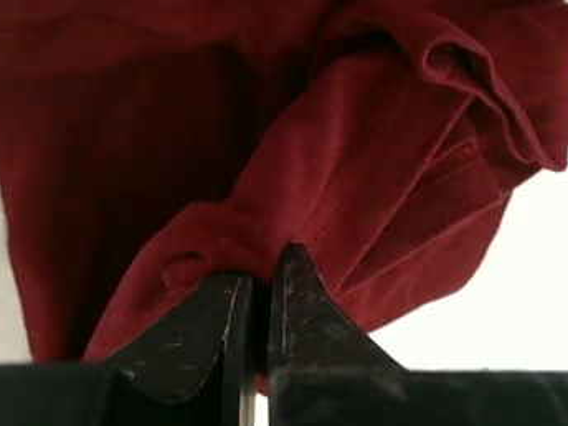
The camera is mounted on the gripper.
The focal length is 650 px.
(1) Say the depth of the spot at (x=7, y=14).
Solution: About 15.5 cm from the camera.
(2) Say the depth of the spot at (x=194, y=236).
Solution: About 13.8 cm from the camera.
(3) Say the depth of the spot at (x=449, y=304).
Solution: About 38.0 cm from the camera.
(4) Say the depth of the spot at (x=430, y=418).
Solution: About 3.3 cm from the camera.
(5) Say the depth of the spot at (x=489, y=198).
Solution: About 20.9 cm from the camera.
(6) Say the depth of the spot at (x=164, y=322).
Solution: About 9.5 cm from the camera.
